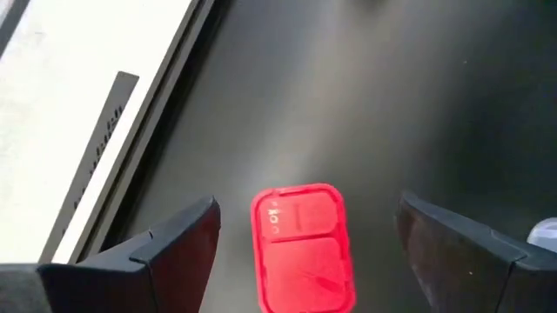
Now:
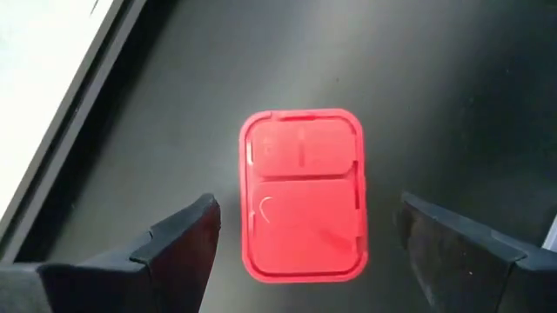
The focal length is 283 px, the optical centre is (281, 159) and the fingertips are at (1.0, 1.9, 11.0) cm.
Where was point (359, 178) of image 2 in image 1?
[343, 236]
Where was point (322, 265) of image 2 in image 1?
[320, 306]
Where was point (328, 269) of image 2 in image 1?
[324, 308]
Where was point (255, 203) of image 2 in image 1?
[266, 261]
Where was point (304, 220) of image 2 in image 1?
[303, 271]
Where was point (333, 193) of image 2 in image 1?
[323, 248]
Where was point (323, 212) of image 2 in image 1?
[317, 264]
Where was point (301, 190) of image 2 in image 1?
[300, 248]
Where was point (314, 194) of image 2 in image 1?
[309, 250]
